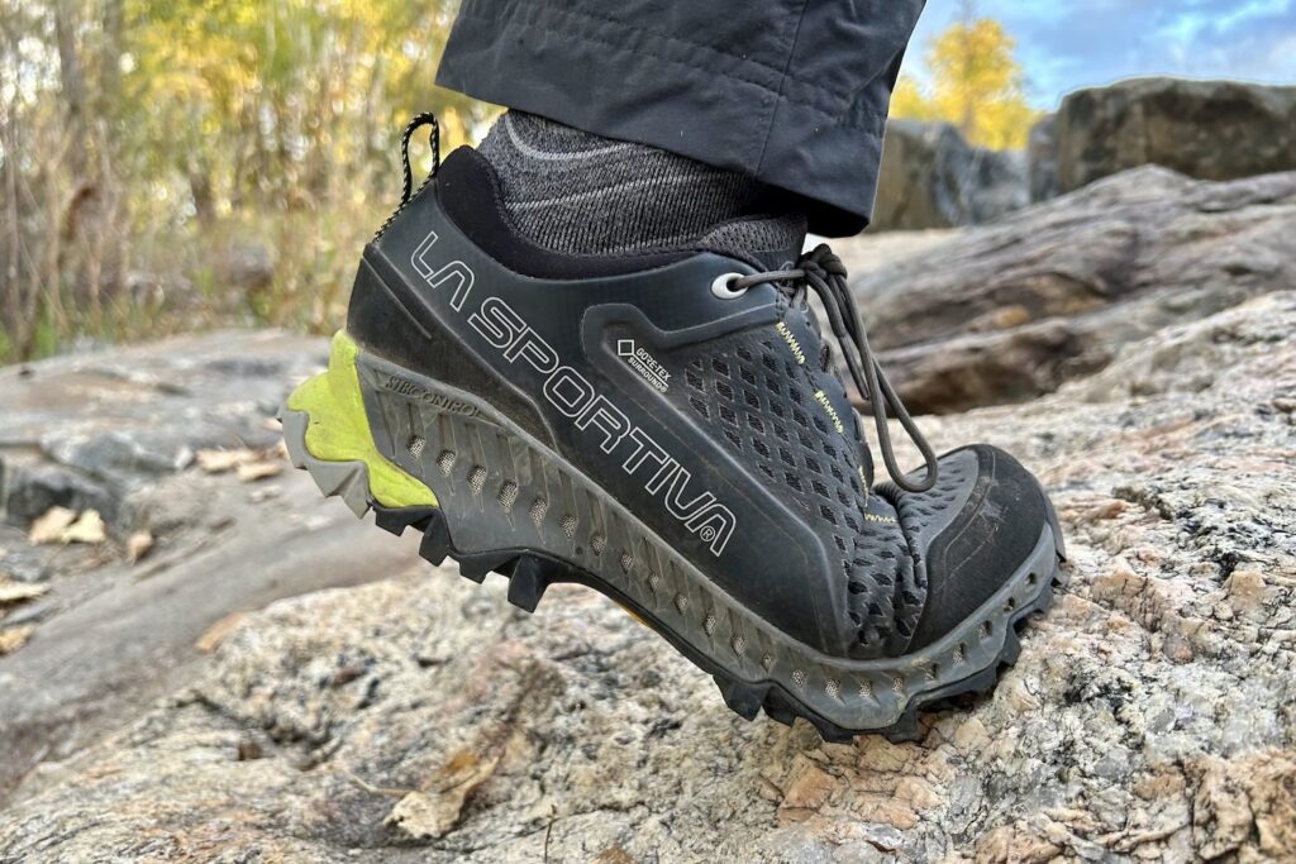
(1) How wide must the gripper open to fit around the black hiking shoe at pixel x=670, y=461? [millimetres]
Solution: 130 millimetres
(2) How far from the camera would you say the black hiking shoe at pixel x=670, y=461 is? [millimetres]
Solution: 529 millimetres
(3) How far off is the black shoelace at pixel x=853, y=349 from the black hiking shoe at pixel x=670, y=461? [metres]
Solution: 0.085 metres
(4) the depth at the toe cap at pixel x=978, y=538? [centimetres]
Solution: 53.5 centimetres
